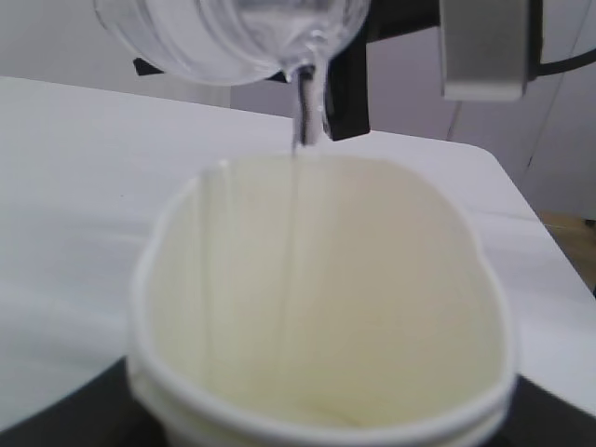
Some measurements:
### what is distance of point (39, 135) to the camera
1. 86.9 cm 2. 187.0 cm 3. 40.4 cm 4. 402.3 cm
3

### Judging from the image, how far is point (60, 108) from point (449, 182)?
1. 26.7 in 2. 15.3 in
2

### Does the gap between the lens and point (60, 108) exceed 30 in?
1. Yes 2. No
2

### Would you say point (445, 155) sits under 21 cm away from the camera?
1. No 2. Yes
1

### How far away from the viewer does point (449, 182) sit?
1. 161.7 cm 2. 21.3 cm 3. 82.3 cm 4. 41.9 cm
4

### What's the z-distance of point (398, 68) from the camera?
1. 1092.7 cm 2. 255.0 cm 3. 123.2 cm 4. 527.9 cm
3

